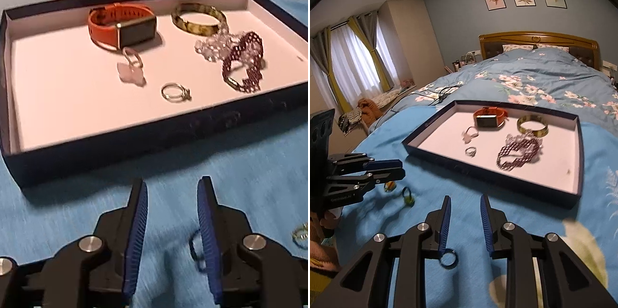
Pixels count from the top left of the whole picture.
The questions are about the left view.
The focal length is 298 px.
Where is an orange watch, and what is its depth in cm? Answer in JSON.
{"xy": [122, 27], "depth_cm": 24.7}
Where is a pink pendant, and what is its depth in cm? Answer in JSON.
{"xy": [132, 71], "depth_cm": 23.0}
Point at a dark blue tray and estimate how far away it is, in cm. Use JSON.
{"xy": [183, 134], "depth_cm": 18.4}
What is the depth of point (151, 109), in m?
0.215
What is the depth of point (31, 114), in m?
0.197
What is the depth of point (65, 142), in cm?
14.5
